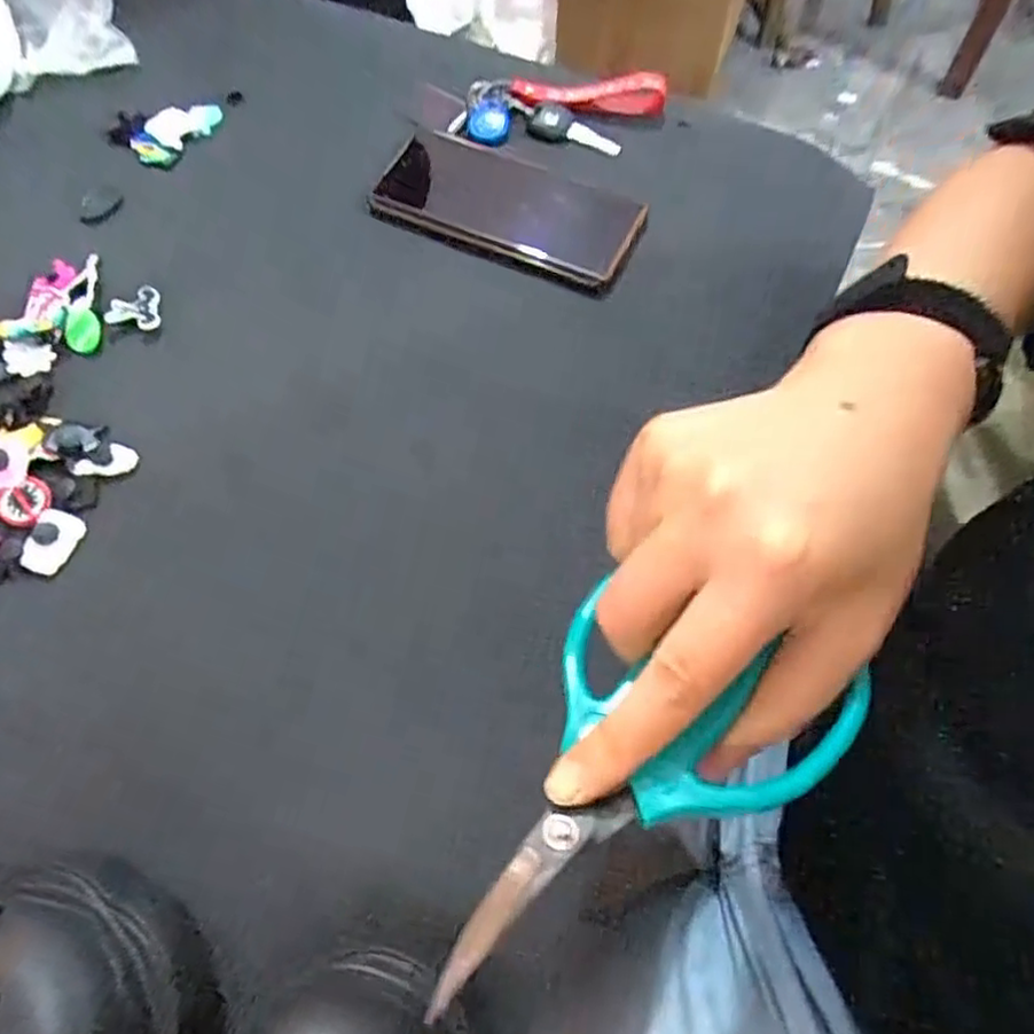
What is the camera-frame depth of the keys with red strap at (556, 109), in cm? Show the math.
Edges: (448, 124), (662, 113)
True span across the view ≈ 14.0 cm
Span in pixels = sqrt((662 - 448)^2 + (124 - 113)^2) = 214 px
Focal length ≈ 730 px
Distance = focal length * true span / span in pixels = 730 * 14.0 / 214 = 47.8 cm
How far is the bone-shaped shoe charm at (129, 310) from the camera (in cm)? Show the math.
Edges: (103, 315), (161, 315)
True span across the view ≈ 3.3 cm
Span in pixels = 161 - 103 = 58 px
Distance = focal length * true span / span in pixels = 730 * 3.3 / 58 = 41.5 cm
